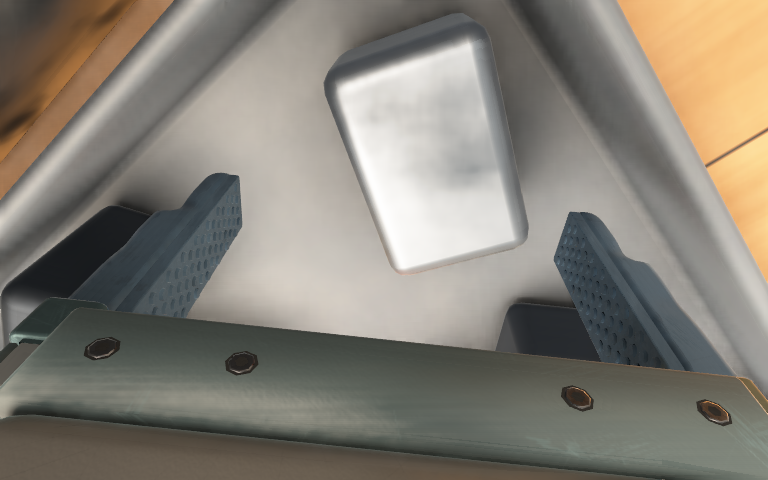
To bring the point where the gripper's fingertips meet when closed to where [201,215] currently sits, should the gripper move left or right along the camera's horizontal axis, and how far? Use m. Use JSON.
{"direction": "left", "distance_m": 0.057}

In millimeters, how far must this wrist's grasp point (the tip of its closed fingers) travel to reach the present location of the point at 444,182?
25

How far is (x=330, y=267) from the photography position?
0.839 ft

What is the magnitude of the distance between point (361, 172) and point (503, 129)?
0.053 meters

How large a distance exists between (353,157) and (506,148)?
0.056 m

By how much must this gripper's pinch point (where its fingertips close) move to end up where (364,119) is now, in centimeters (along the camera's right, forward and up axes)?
(-1.3, 0.2, 3.5)

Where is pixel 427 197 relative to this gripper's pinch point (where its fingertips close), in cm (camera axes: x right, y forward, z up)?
(1.0, 1.5, 0.9)

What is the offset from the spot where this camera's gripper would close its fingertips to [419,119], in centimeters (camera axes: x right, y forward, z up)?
(0.6, 0.1, 3.4)

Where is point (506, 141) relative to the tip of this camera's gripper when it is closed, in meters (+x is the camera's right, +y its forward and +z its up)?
(0.038, 0.006, 0.028)

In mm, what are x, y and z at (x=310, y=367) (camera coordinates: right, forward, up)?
(-11, 71, -19)

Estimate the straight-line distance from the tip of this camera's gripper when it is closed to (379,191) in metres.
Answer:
0.020

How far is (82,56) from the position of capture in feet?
0.663

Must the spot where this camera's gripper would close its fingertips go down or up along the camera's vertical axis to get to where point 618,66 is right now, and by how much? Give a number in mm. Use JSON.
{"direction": "up", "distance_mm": 39}

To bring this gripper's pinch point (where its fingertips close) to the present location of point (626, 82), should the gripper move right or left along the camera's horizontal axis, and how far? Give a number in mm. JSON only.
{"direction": "right", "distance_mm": 59}

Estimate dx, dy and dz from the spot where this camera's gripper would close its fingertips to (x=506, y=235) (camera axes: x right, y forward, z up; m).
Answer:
(0.042, 0.022, -0.006)

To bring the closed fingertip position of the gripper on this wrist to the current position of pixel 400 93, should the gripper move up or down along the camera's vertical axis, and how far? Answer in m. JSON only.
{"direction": "up", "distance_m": 0.042}

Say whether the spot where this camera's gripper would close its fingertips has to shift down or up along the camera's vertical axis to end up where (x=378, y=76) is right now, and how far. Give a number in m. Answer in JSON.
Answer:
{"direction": "up", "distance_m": 0.047}

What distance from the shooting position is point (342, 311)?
0.270 m

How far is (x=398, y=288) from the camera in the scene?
10.28 inches

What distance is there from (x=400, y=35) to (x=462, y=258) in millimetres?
90
